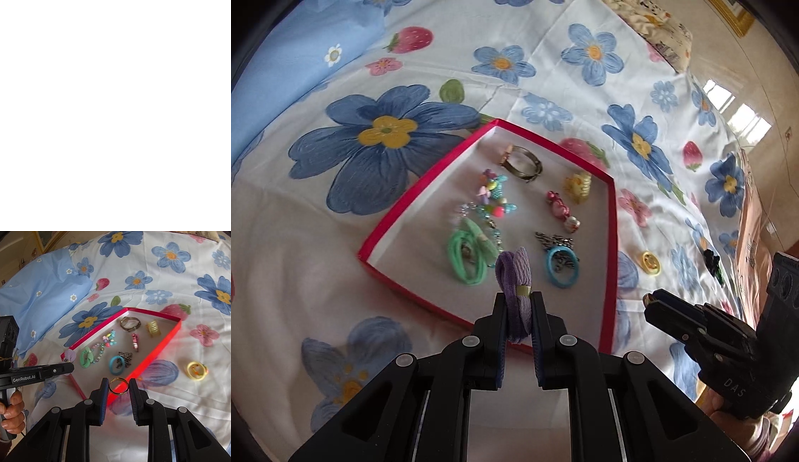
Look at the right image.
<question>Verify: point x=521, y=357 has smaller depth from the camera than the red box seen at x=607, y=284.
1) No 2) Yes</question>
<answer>2</answer>
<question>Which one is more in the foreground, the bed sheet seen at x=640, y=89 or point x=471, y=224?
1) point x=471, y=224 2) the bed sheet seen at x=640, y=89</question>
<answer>1</answer>
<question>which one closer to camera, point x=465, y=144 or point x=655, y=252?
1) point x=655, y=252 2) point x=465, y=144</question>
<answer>2</answer>
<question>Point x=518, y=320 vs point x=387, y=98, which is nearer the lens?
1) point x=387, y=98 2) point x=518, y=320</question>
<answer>2</answer>
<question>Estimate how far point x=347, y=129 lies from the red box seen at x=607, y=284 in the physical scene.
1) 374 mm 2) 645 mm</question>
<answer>1</answer>
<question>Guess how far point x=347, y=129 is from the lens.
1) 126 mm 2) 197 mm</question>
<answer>2</answer>
